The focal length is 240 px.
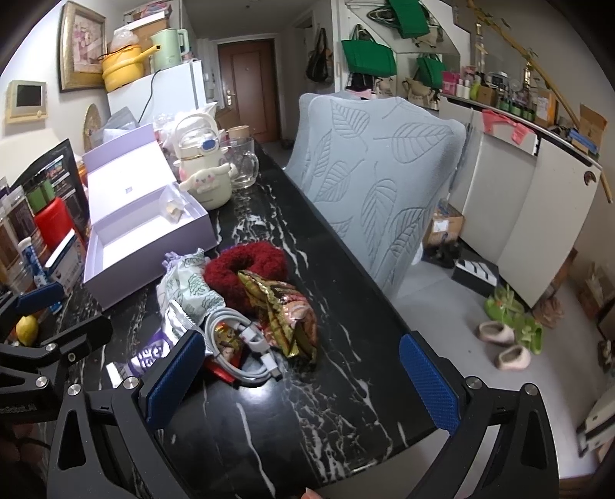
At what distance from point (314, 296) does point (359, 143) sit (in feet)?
1.219

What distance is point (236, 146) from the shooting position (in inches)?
17.23

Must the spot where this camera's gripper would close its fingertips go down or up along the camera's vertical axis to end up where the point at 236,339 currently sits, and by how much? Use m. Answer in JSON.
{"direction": "down", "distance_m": 0.036}

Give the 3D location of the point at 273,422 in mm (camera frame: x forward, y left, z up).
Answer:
(168, 25, -137)

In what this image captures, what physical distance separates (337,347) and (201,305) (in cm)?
14.1

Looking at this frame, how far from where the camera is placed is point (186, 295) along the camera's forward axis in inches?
8.51

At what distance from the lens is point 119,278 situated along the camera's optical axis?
0.861ft

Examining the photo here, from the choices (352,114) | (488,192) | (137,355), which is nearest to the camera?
(137,355)

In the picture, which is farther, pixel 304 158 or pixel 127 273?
pixel 304 158

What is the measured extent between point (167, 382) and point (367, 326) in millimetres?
208

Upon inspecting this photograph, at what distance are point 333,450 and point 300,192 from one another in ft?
1.487

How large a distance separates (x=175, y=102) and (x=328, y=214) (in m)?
0.981

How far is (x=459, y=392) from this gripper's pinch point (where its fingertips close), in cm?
8.8

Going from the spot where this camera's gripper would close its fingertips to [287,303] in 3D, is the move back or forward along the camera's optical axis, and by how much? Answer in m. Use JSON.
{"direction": "forward", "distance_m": 0.067}

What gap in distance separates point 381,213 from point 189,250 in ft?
1.110

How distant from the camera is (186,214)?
437 mm

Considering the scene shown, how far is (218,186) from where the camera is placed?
40.0cm

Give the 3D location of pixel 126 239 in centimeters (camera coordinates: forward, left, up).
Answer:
(39.2, 36.6, 4.7)

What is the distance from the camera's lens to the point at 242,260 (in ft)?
0.860

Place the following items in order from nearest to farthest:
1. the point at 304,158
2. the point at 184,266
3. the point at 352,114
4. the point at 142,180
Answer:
the point at 184,266 < the point at 142,180 < the point at 352,114 < the point at 304,158

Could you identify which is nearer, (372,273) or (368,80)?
(372,273)

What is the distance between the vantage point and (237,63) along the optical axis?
265.3cm

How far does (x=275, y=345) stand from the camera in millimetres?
215

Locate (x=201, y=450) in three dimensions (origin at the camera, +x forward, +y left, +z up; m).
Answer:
(0.143, 0.088, -0.164)

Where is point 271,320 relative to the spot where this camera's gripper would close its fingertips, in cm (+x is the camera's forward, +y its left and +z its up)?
(6.8, 2.7, -1.3)

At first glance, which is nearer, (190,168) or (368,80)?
(190,168)

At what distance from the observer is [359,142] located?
46.2 centimetres
